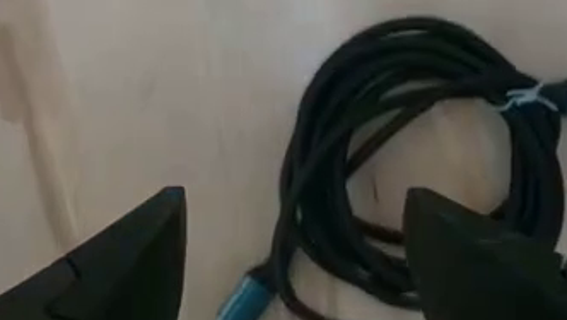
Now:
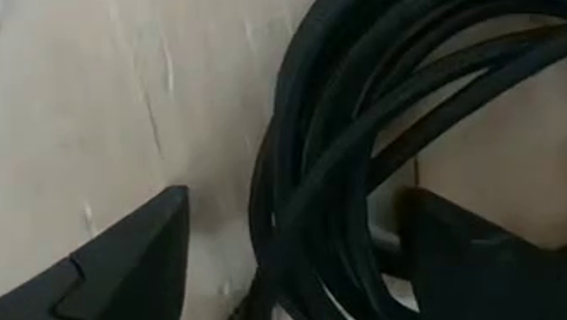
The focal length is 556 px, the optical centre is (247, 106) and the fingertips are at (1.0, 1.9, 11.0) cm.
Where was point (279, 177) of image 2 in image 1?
[296, 162]
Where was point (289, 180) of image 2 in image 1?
[301, 164]
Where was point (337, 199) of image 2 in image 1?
[328, 177]
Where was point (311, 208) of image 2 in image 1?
[310, 181]
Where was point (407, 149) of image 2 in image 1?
[367, 151]
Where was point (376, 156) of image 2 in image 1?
[350, 157]
